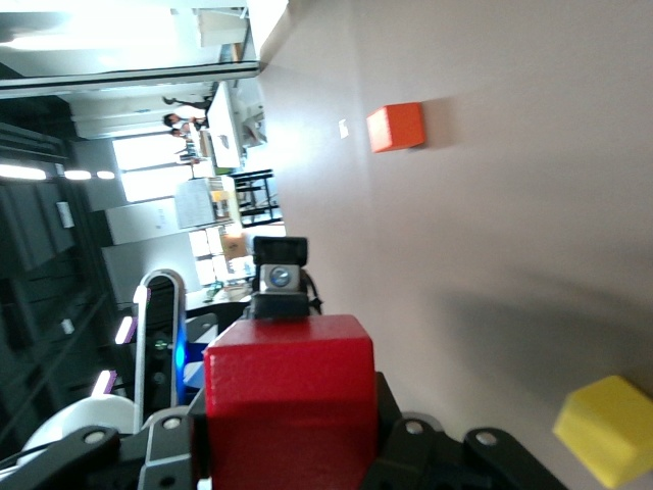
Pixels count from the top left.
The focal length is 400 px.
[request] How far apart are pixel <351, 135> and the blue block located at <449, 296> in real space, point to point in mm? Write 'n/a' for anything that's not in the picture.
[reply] n/a
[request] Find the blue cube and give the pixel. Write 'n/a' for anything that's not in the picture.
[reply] n/a
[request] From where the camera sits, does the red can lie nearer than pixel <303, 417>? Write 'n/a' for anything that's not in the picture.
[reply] n/a
